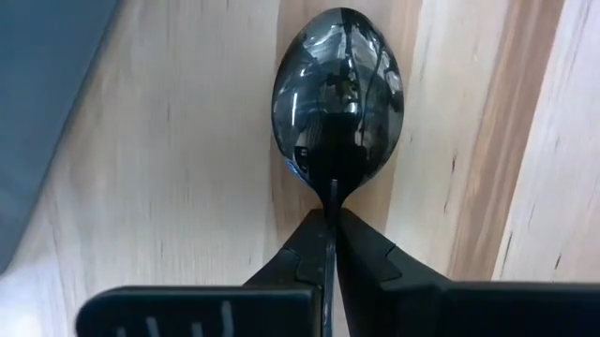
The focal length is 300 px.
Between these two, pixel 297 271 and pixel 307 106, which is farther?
pixel 307 106

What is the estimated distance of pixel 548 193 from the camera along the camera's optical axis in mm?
106

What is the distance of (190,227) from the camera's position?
10.9 cm

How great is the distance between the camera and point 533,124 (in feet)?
0.33

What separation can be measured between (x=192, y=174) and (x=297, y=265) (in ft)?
0.19

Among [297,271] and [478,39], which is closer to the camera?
[297,271]

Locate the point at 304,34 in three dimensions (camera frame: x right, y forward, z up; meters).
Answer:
(0.001, 0.088, 0.040)

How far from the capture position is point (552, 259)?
0.11 metres

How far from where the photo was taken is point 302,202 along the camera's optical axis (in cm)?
10.7

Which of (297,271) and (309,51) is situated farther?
(309,51)

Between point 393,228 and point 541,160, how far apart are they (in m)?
0.06

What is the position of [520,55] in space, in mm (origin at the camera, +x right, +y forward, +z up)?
(69, 94, 36)

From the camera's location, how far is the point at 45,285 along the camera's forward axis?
11.5 centimetres

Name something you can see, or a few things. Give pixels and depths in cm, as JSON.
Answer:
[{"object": "black spoon", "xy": [337, 94], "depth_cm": 8.7}]

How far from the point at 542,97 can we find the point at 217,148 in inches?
4.26

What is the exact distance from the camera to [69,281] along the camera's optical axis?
0.377 feet

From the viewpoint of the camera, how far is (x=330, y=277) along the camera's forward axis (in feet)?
0.31
